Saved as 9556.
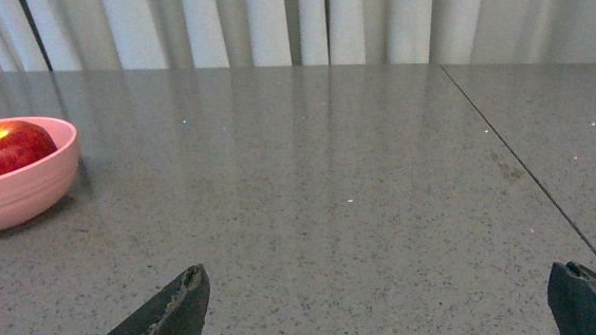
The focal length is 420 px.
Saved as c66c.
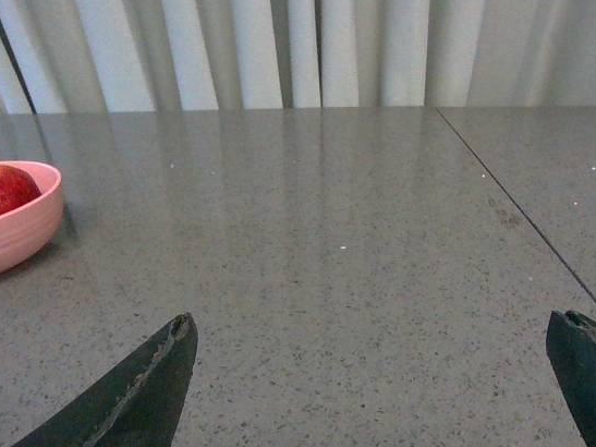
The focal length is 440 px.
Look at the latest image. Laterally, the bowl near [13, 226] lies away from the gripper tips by 22.2 centimetres left.
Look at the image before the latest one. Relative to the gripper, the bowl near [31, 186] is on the left.
